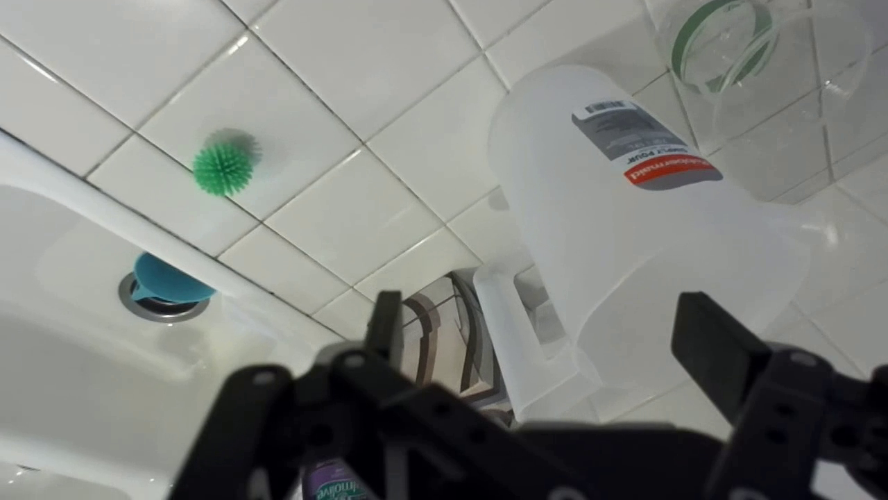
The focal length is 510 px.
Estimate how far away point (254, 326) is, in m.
0.461
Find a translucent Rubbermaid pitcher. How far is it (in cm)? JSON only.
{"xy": [646, 231], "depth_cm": 24.4}
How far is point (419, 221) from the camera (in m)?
0.446
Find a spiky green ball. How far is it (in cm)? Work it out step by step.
Pixel: (223, 164)
Edges: (217, 144), (228, 195)
Span in pixels = sqrt((228 - 217)^2 + (195 - 144)^2) = 52 px
True span: about 3.7 cm
Distance = focal length * true span / span in pixels = 510 * 3.7 / 52 = 36.3 cm
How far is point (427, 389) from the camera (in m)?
0.098
